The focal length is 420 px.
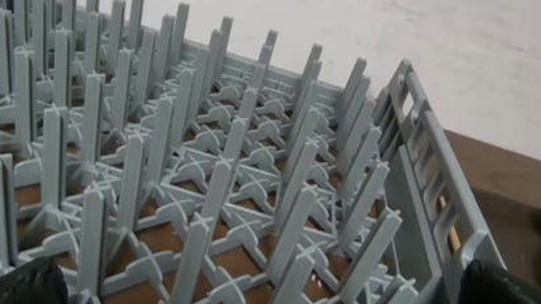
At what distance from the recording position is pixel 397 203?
1.240 feet

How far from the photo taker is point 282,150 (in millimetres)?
424

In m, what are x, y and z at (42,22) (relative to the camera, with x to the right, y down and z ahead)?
(-0.232, -0.132, 0.414)

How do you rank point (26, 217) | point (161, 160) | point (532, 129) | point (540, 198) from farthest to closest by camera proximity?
point (532, 129) → point (540, 198) → point (161, 160) → point (26, 217)

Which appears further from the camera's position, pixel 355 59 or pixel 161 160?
pixel 355 59

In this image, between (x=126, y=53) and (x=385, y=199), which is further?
(x=385, y=199)

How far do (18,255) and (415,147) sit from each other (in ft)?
1.05

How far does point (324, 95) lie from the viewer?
0.54 meters

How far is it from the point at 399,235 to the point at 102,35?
37.5cm

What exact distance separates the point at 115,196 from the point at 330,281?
0.553 feet

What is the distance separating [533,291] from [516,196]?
506 millimetres

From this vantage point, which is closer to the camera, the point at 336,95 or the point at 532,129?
the point at 336,95

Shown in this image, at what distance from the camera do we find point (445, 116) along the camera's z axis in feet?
2.01

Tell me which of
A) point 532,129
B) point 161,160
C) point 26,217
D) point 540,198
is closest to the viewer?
point 26,217

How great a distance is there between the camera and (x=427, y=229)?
31.4 centimetres

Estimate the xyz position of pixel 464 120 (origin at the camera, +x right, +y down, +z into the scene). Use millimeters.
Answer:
(278, -46, 611)

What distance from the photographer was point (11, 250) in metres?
0.24

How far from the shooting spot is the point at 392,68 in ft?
1.93

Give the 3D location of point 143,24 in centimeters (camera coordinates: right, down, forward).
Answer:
(-18.6, -18.7, 60.3)

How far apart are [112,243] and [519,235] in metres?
0.40

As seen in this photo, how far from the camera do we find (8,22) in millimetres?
359

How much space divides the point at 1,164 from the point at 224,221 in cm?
16.8

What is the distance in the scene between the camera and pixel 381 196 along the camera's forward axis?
410mm
